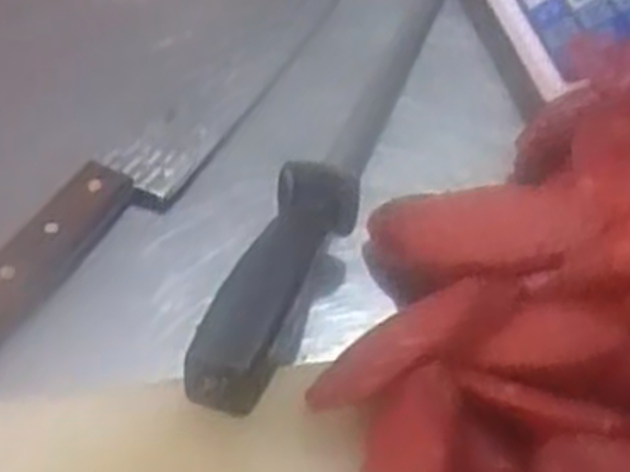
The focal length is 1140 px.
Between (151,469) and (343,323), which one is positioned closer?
(151,469)

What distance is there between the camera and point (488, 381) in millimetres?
422

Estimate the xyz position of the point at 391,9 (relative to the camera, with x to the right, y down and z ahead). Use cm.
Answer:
(4.3, -12.8, 64.2)

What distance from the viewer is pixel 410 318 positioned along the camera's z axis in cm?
44.7

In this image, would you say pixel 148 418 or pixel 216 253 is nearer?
pixel 148 418

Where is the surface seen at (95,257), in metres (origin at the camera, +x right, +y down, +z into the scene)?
(-0.098, 0.010, 0.504)

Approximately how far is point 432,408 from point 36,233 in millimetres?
191

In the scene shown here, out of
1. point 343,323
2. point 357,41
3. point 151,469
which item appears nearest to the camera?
point 151,469

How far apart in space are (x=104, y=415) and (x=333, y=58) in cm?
25.6

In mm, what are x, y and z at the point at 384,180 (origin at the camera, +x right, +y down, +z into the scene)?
(33, -26, 545)

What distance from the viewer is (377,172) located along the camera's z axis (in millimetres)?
547

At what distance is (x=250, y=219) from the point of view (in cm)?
51.5

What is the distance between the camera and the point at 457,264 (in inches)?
18.69

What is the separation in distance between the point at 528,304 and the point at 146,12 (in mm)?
314

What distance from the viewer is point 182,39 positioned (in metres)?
0.624

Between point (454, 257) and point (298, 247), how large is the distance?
2.71 inches

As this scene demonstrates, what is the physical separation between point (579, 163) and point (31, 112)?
325mm

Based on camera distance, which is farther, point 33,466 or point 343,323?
point 343,323

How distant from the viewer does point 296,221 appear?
471mm

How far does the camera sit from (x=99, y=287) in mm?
495

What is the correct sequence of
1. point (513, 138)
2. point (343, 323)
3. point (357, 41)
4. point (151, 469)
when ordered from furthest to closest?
point (357, 41) > point (513, 138) > point (343, 323) > point (151, 469)

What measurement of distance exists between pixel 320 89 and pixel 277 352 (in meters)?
0.186

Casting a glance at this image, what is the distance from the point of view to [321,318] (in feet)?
1.585
